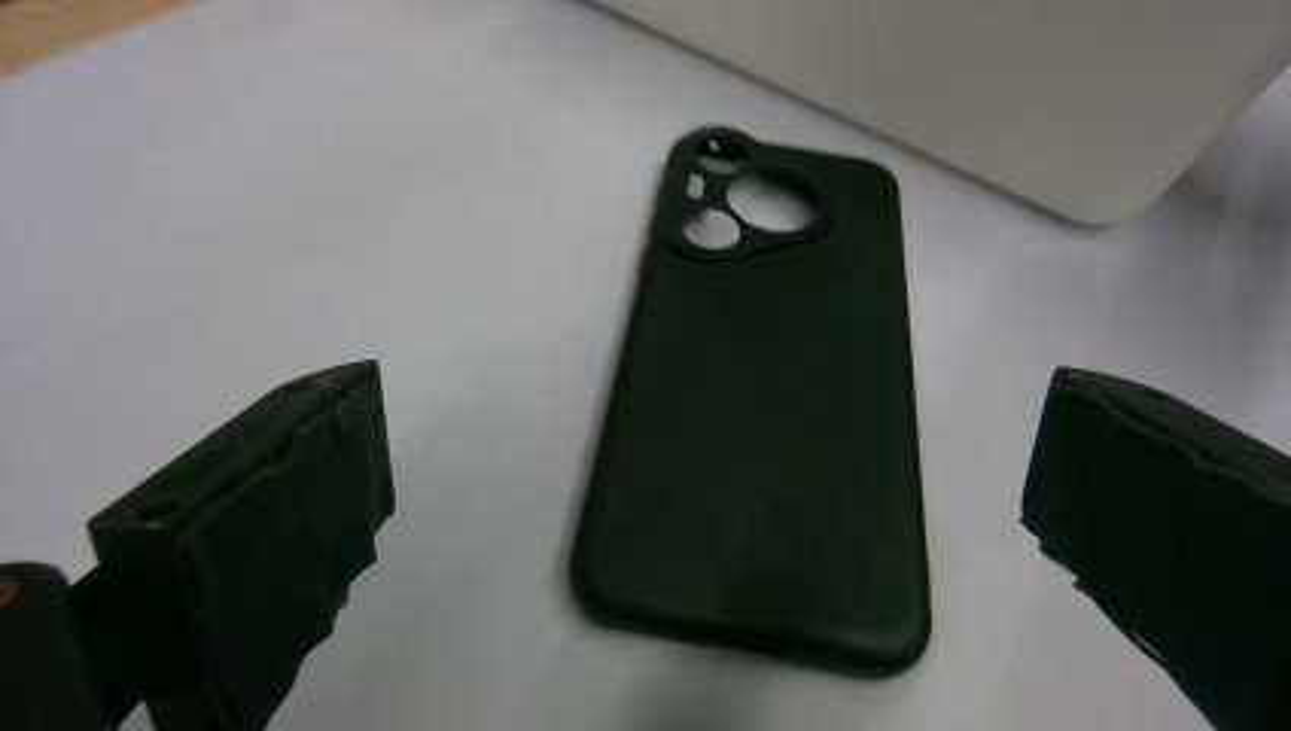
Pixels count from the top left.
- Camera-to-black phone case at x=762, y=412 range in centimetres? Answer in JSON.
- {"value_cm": 16.3}
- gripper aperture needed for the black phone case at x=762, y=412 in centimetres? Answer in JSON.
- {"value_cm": 7.5}
